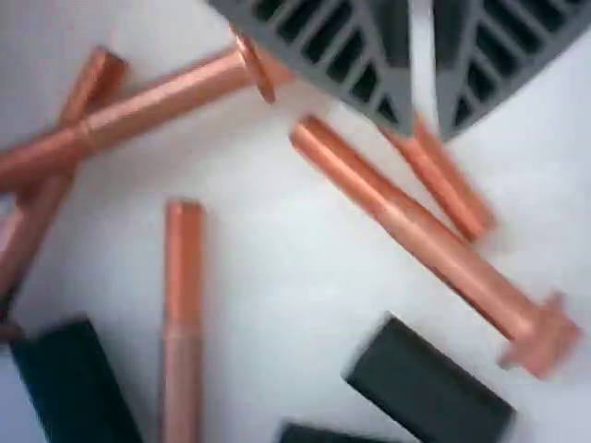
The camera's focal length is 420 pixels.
Question: Given 43 cm, is the spot at 273,106 nearer the camera than that? Write 1 for yes and 0 for no.
Answer: 1

Question: What's the distance to the spot at 284,178 from the camera position?
Answer: 20.8 cm

Question: Next, the distance between the spot at 217,242 and the spot at 165,185.
Answer: 3.9 cm

Question: Next, the distance between the spot at 120,362 and the spot at 273,106.
Answer: 14.8 cm

Question: i need the depth for the spot at 217,242
Answer: 20.9 cm

